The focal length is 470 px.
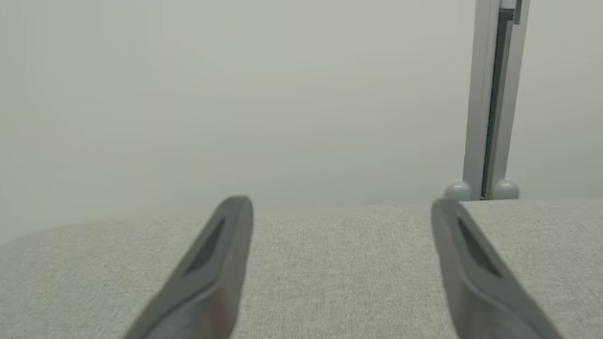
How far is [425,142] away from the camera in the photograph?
26.34 inches

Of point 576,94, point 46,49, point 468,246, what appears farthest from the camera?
point 46,49

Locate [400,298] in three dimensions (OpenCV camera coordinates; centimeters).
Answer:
(6.2, 8.0, 28.8)

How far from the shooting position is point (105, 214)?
788 mm

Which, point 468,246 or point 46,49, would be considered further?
point 46,49

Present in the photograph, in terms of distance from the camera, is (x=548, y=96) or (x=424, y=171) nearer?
(x=548, y=96)

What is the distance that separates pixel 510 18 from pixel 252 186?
1.424ft

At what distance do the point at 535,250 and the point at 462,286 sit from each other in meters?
0.279

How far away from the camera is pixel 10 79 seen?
2.304 feet

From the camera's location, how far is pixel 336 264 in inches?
13.07

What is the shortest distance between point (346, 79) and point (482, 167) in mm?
246

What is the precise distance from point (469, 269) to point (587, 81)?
2.123ft

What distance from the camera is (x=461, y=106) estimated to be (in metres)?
0.640

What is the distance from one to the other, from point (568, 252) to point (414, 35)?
0.378 metres

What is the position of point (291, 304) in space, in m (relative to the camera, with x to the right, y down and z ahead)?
(-0.006, 0.084, 0.297)

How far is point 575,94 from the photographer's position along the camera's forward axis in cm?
61.0

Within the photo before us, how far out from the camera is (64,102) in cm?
71.0

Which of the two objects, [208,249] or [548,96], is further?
[548,96]

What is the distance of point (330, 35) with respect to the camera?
2.025 ft

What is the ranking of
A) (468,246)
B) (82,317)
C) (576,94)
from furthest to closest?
(576,94)
(82,317)
(468,246)

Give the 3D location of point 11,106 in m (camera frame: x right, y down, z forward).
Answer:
(-0.417, -0.091, 0.724)

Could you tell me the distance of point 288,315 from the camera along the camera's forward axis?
287 mm

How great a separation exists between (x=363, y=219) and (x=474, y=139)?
343mm
